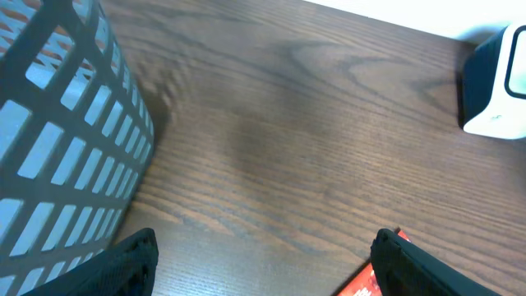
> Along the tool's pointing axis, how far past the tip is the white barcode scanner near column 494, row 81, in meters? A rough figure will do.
The white barcode scanner near column 494, row 81: 0.24 m.
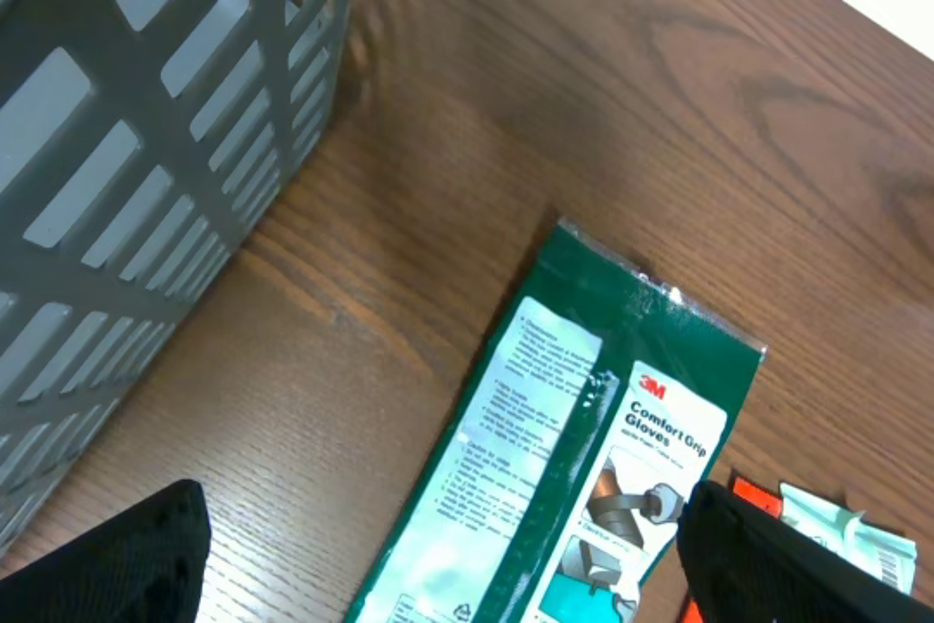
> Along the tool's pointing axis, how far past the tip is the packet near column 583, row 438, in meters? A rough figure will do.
The packet near column 583, row 438: 0.16 m.
